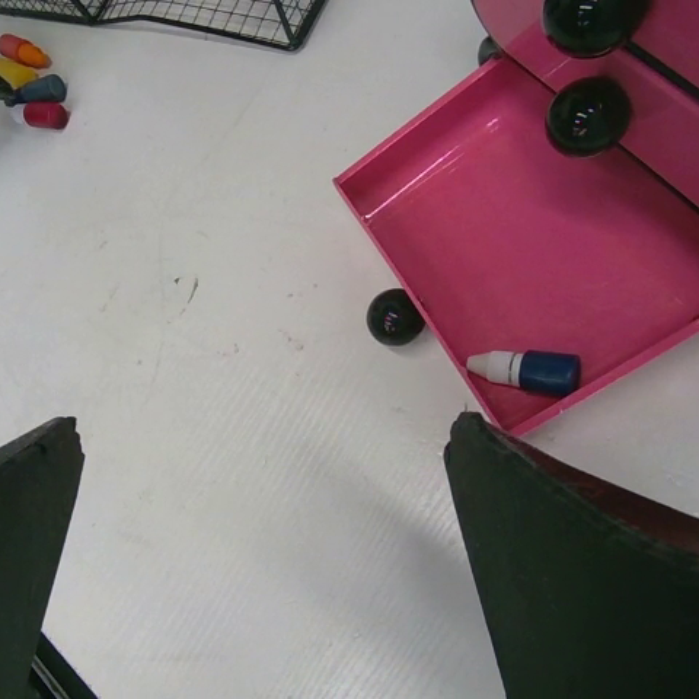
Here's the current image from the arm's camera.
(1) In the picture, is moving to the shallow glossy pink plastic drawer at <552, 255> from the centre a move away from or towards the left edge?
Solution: Away from
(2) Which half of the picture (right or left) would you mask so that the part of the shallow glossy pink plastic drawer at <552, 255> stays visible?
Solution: Left
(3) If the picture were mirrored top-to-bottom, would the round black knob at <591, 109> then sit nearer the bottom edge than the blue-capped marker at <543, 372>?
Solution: Yes
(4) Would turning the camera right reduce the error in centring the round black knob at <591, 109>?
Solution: Yes
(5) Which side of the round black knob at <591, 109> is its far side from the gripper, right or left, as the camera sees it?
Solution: Right
